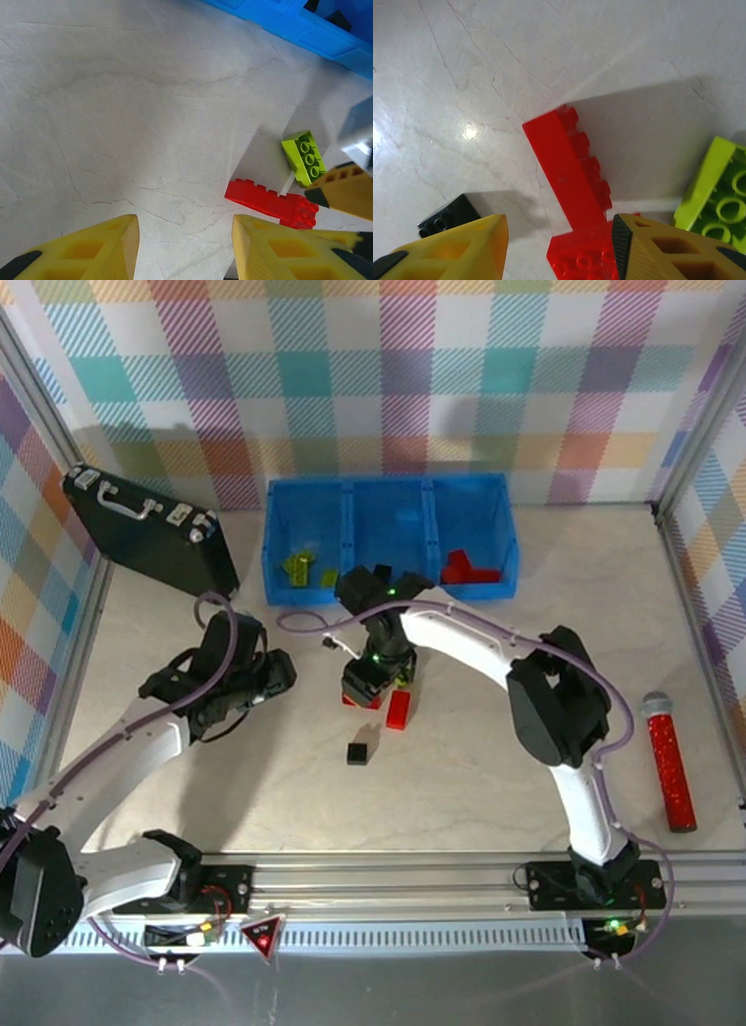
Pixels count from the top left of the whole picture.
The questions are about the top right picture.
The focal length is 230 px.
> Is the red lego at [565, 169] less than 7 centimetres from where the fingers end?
Yes
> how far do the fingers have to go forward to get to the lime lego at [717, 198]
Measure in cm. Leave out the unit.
2.3
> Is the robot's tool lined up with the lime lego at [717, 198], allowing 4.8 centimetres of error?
No
